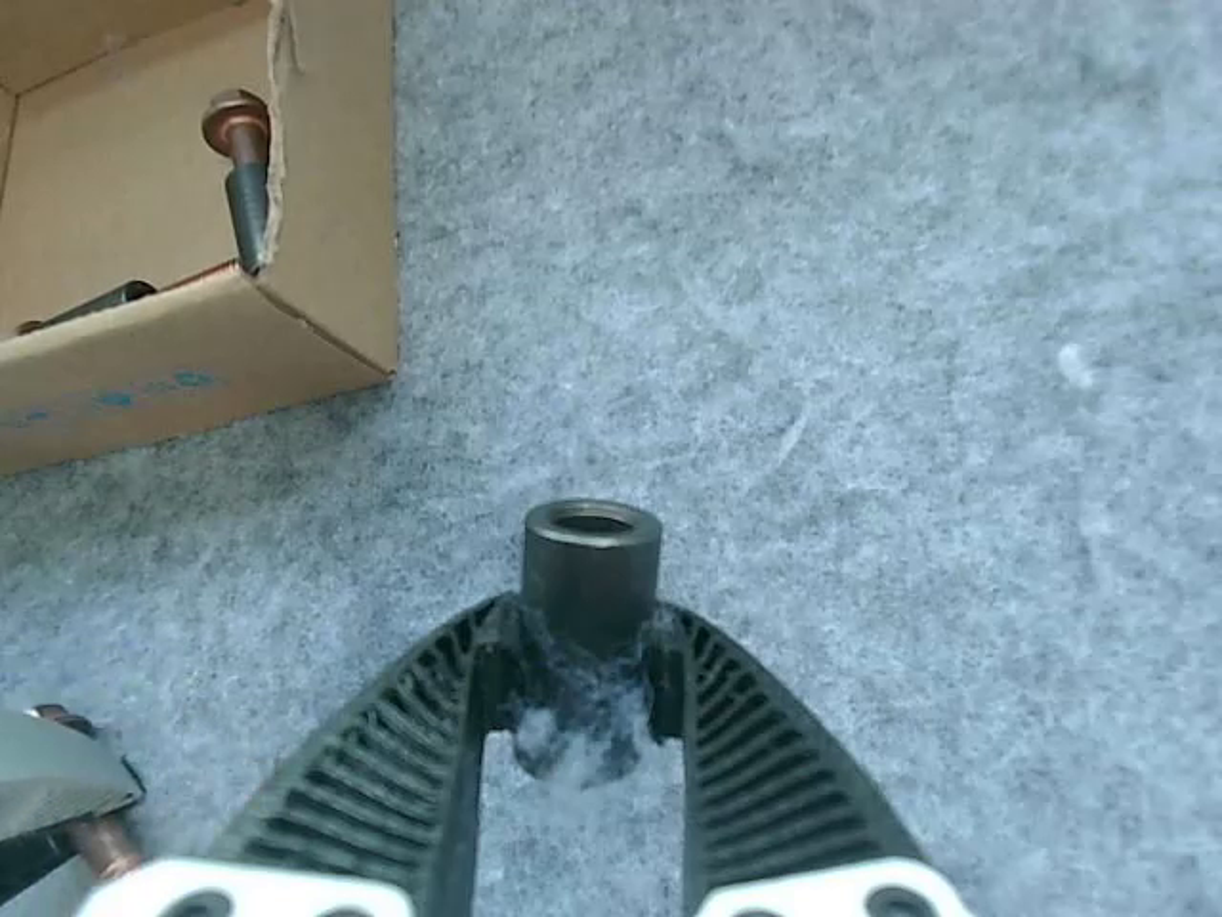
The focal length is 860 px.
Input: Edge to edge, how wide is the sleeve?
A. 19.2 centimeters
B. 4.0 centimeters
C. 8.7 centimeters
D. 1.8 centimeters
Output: D.
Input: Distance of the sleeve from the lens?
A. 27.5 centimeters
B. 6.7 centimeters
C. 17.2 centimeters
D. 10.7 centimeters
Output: D.
